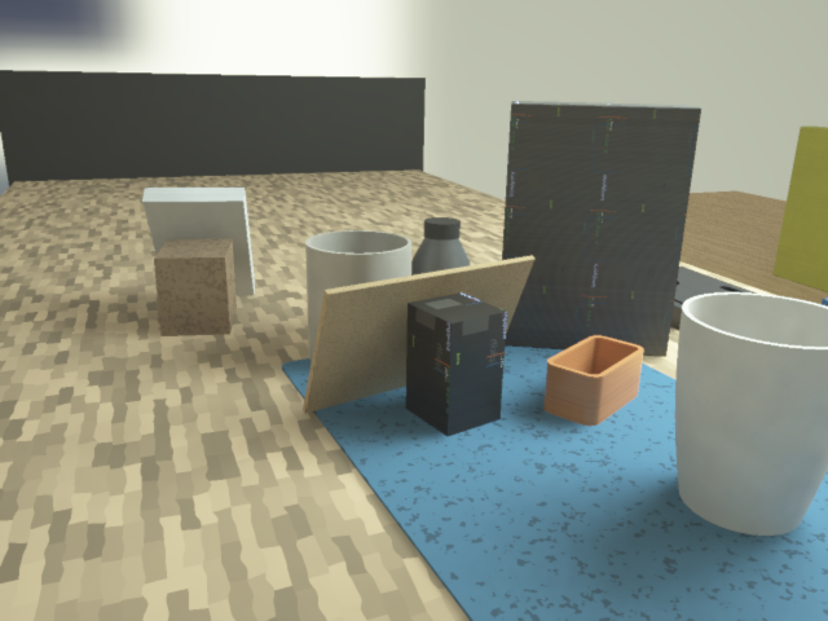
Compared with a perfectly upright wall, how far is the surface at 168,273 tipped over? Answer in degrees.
0
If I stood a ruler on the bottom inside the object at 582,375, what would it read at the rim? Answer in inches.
1.3
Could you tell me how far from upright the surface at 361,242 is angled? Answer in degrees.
0
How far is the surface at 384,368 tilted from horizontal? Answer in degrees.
69
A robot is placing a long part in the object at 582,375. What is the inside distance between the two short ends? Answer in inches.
2.8
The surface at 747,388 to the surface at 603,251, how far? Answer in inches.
10.2
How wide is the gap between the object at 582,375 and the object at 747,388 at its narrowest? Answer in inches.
2.6
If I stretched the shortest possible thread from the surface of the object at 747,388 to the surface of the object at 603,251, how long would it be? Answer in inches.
6.8
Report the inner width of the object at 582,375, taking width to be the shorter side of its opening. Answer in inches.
1.4
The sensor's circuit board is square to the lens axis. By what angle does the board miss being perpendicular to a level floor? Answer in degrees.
18
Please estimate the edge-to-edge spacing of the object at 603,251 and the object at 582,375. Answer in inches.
2.3
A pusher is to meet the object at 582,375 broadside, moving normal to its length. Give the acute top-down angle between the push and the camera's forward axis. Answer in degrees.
49
